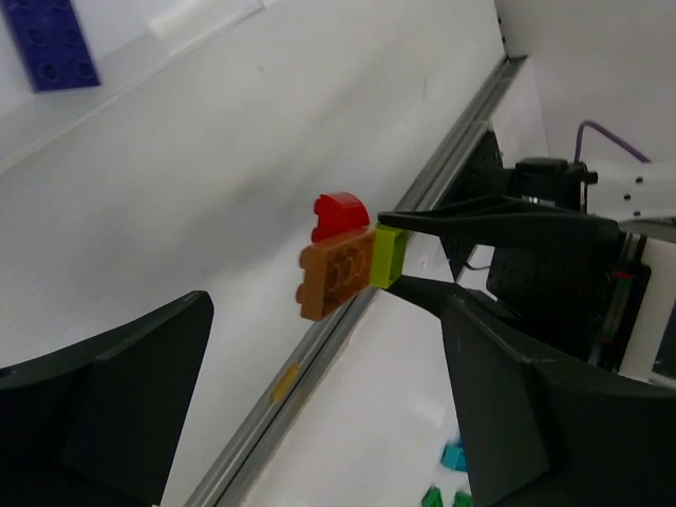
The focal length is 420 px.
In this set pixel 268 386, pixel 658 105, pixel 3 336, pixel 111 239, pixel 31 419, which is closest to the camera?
pixel 31 419

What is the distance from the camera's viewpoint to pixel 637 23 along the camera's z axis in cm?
55.9

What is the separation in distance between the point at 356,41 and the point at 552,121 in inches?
19.58

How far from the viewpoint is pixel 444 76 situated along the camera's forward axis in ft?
1.645

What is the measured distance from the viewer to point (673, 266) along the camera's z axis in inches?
6.66

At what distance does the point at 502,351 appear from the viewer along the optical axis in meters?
0.092

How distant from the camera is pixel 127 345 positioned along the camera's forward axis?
3.67 inches

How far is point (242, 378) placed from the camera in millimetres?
328

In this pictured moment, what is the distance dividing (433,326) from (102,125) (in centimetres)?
42.8

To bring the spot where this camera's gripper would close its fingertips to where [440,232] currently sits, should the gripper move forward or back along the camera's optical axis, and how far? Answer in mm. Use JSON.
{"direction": "forward", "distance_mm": 71}

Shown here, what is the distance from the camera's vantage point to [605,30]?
1.909 ft

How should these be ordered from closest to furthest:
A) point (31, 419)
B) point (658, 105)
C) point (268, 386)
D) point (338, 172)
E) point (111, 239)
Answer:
point (31, 419) → point (111, 239) → point (268, 386) → point (338, 172) → point (658, 105)

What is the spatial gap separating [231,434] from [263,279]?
125 mm

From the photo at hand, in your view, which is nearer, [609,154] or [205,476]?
[205,476]

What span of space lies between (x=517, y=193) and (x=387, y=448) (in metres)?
0.342

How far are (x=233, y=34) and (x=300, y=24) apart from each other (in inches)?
2.67

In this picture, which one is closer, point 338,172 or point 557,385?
point 557,385

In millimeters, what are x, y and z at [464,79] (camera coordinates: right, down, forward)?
(165, -232, 540)

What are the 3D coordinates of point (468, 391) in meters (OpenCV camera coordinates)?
(0.037, 0.038, 0.116)

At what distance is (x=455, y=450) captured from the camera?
23.78 inches

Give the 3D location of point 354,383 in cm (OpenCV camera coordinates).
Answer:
(1.7, 13.0, 42.5)

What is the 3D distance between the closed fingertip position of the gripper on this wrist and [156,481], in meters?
0.072

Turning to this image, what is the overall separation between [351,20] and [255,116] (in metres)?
0.147

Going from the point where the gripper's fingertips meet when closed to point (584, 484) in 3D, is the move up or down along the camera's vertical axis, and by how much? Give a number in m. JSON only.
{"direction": "down", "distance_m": 0.020}

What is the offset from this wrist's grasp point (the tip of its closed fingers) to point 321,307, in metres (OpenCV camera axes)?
(-0.001, 0.005, 0.025)

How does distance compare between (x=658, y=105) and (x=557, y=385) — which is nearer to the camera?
(x=557, y=385)

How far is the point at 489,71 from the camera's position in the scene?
0.592m
